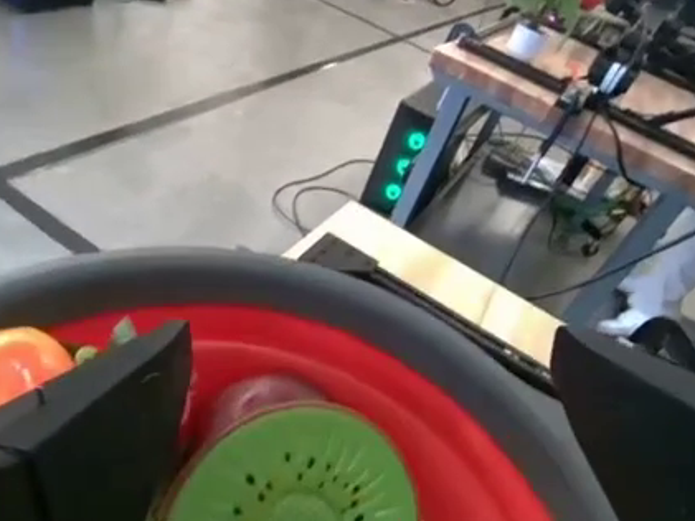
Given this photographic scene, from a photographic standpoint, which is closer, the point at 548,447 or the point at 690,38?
the point at 548,447

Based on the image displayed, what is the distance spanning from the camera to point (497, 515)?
15.6 cm

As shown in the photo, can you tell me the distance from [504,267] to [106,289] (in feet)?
6.557

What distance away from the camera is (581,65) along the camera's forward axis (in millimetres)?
1639

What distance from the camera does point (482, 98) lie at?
4.452 feet

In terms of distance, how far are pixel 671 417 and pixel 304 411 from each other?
0.199ft

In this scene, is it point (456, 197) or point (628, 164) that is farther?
point (456, 197)

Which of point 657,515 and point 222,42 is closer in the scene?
point 657,515

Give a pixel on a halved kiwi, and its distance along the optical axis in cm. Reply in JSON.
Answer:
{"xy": [296, 490], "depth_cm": 9.8}

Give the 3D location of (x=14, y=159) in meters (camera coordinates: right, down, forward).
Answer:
(-1.141, -0.347, 1.771)

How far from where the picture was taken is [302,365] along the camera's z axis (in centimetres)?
17.3

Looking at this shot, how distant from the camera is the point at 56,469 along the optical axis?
0.061 meters

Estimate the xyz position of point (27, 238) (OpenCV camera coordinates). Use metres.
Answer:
(-0.947, -0.066, 1.532)

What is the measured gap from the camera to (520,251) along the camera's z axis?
217.3cm

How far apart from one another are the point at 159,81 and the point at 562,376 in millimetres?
2754

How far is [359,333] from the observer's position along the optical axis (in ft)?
0.576

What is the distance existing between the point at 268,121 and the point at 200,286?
8.313ft

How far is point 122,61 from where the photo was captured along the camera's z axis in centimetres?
255.7
